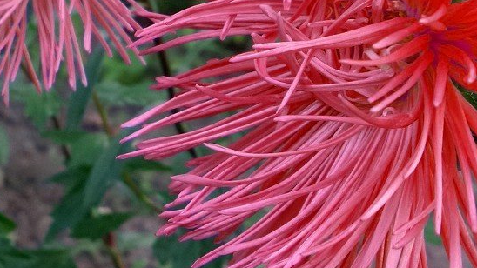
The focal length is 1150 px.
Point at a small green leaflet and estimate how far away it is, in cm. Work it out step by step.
Location: (85, 179)
Edge pixels: (48, 240), (108, 137)
Span in pixels = √((108 - 48)² + (240 - 137)²) = 119 px
Real span ≈ 4.5 cm
Distance = focal length · real span / span in pixels = 1150 · 4.5 / 119 = 43.5 cm
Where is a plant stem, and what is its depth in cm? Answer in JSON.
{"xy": [111, 237], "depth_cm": 49.9}
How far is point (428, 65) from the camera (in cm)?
27.0
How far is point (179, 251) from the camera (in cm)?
41.3
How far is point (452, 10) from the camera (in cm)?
26.4
